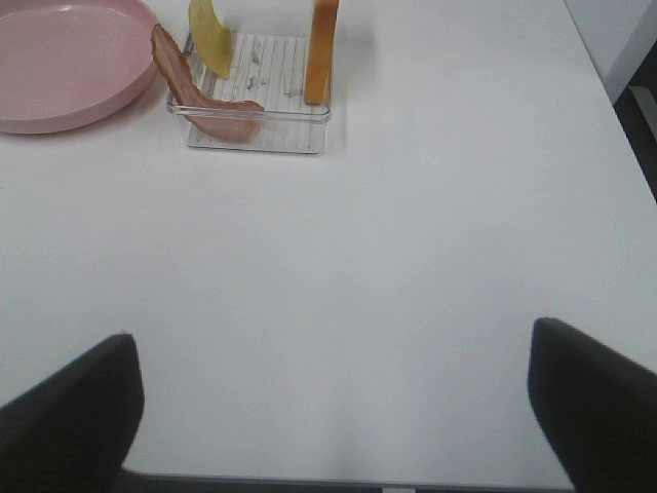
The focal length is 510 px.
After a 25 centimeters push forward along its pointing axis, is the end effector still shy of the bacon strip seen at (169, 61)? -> Yes.
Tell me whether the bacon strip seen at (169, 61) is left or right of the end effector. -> Confirmed: left.
